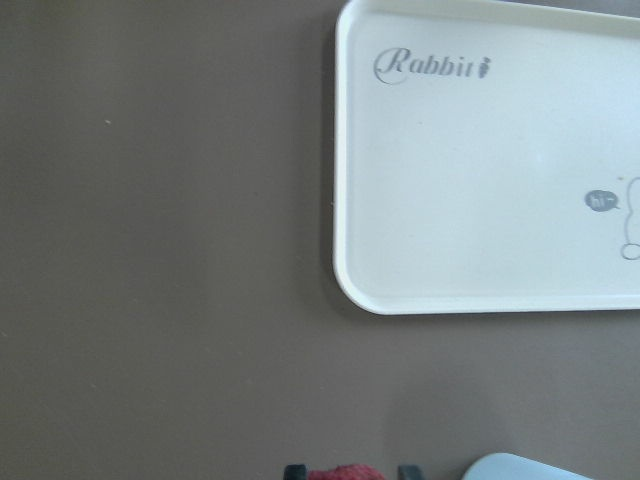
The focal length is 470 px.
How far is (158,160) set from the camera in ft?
0.94

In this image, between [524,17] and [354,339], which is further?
[524,17]

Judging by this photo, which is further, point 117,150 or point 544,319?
point 544,319

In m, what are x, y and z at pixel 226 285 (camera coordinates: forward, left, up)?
(0.285, 0.058, -0.026)

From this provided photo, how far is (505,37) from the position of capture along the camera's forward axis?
1.122ft

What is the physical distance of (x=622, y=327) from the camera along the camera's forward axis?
33.3cm

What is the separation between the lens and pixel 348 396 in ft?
0.95

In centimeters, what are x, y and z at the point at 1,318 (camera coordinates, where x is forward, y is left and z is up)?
(26.0, 17.9, -4.3)

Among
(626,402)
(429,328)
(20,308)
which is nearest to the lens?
(20,308)

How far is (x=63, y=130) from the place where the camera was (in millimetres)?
278

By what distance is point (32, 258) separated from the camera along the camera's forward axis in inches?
10.49

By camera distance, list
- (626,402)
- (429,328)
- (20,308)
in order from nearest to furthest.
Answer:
(20,308)
(429,328)
(626,402)

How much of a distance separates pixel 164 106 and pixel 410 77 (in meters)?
0.17

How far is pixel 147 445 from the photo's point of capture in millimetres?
266

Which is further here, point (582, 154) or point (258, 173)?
point (582, 154)

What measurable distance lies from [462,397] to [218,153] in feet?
0.73

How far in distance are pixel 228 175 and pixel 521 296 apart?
0.699 feet

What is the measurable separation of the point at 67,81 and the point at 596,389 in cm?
40.2

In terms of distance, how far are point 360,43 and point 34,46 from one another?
20.5 centimetres

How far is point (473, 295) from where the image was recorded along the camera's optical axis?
12.33 inches

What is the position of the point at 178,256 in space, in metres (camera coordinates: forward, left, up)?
(0.282, 0.086, -0.008)

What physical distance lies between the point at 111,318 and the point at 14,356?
0.05 meters

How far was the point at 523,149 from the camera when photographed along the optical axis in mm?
334
